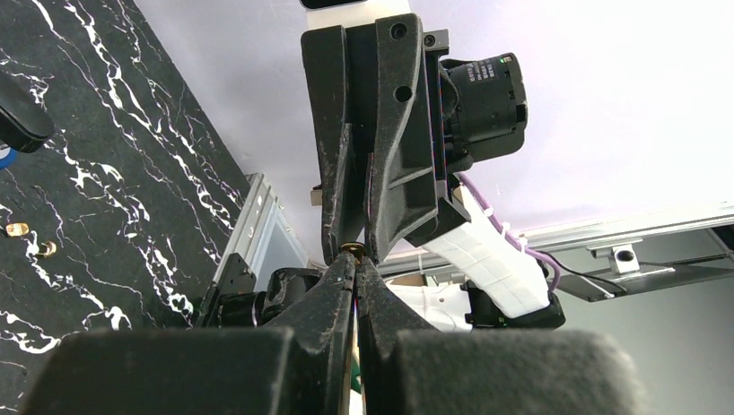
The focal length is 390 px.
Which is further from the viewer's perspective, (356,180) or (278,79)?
(278,79)

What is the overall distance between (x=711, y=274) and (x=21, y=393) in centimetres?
98.0

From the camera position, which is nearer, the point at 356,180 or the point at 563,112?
the point at 356,180

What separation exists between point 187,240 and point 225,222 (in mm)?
94

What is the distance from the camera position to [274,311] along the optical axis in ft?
1.516

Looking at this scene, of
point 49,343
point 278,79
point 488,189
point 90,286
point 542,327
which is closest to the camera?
point 49,343

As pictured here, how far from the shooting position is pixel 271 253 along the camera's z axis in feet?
2.324

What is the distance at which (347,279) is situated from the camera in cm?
11.1

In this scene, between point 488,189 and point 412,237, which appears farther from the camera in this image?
point 488,189

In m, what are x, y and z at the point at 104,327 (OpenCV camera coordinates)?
(-0.249, 0.114, 0.358)

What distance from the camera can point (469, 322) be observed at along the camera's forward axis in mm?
476

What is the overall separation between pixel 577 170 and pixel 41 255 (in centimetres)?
78.0

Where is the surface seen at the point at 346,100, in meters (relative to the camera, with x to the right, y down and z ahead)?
(-0.010, -0.051, 0.187)

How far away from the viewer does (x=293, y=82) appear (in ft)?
1.960

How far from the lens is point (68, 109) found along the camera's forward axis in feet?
1.217

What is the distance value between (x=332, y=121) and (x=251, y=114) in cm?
49.6

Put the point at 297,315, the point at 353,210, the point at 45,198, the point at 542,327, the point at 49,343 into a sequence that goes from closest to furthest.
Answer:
the point at 297,315 < the point at 353,210 < the point at 49,343 < the point at 45,198 < the point at 542,327

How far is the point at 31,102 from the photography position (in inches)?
11.01

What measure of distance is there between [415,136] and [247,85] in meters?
0.477

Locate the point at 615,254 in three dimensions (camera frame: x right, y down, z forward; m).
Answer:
(0.486, 0.092, 0.761)

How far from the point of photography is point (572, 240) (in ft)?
2.551

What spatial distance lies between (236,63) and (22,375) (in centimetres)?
45.5

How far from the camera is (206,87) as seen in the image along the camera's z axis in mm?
590
